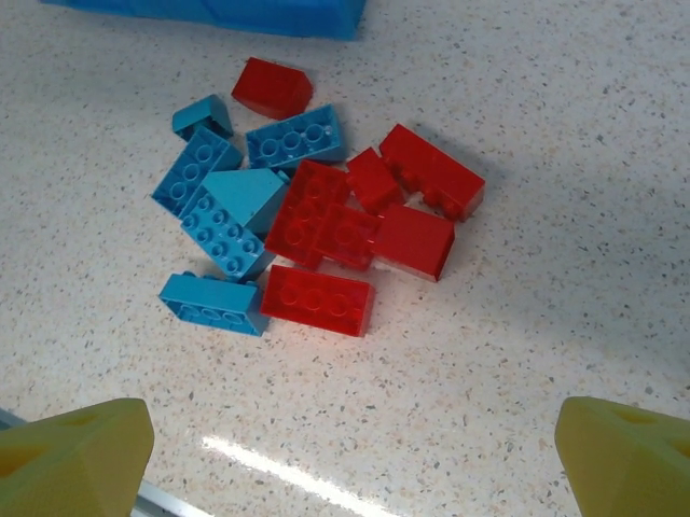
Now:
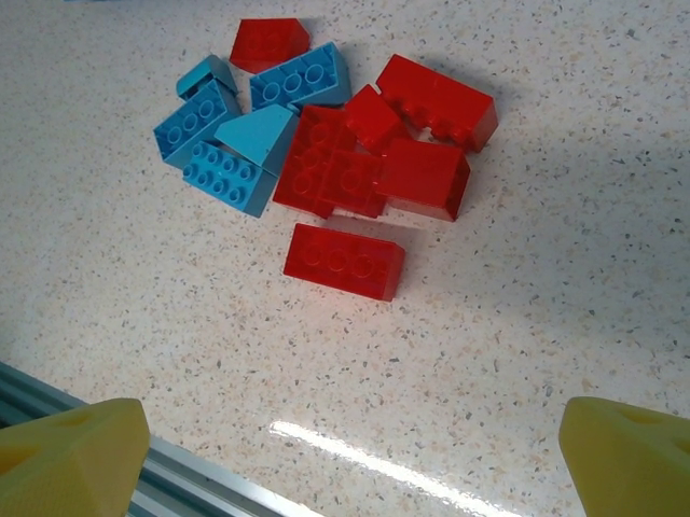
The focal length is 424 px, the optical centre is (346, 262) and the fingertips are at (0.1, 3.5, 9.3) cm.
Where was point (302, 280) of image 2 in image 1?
[280, 319]
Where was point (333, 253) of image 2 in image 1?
[310, 293]
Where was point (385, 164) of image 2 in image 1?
[381, 225]
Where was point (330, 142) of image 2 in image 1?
[326, 198]
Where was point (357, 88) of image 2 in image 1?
[357, 147]
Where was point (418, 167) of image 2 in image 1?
[413, 233]
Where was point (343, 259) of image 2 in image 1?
[319, 299]
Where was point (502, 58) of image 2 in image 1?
[491, 139]
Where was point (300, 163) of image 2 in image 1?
[293, 214]
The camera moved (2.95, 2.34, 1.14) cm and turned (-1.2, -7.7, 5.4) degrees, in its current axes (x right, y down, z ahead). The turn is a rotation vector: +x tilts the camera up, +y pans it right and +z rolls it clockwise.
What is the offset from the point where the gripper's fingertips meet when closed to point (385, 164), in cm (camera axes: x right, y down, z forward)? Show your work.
Same point in image 1: (381, 225)
Lens distortion: small
Without the rotation = (381, 225) rotated by (1.2, 7.7, -5.4) degrees = (435, 209)
Shift in x = 435 - 385 = 50 px
Pixels from centre = 435 - 346 = 89 px
Depth = (focal length · move right - pixels from centre · move ahead) / shift = (424 · 2.95 - 89 · 1.14) / 50 = (1250.8 - 101.46) / 50 = 1149.34 / 50 = 23.0 cm
Right of the camera = (x - centre x) · depth / focal length = (385 - 346) · 23.0 / 424 = 2.1 cm
Down from the camera = (y - centre y) · depth / focal length = (164 - 262) · 23.0 / 424 = -5.3 cm
From the fingertips = (right, down, depth) - fingertips = (2.1, -5.3, 23.0) - (0.1, 3.5, 9.3) = (2.0, -8.8, 13.7) cm
Would closing now pinch that exact spot? no
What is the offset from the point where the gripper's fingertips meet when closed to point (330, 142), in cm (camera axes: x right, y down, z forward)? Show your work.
Same point in image 1: (326, 198)
Lens distortion: small
Without the rotation = (326, 198) rotated by (1.2, 7.7, -5.4) degrees = (377, 188)
Shift in x = 377 - 330 = 47 px
Pixels from centre = 377 - 346 = 31 px
Depth = (focal length · move right - pixels from centre · move ahead) / shift = (424 · 2.95 - 31 · 1.14) / 47 = (1250.8 - 35.34) / 47 = 1215.46 / 47 = 25.9 cm
Right of the camera = (x - centre x) · depth / focal length = (330 - 346) · 25.9 / 424 = -1.0 cm
Down from the camera = (y - centre y) · depth / focal length = (142 - 262) · 25.9 / 424 = -7.3 cm
From the fingertips = (right, down, depth) - fingertips = (-1.0, -7.3, 25.9) - (0.1, 3.5, 9.3) = (-1.1, -10.8, 16.6) cm
Would closing now pinch that exact spot? no
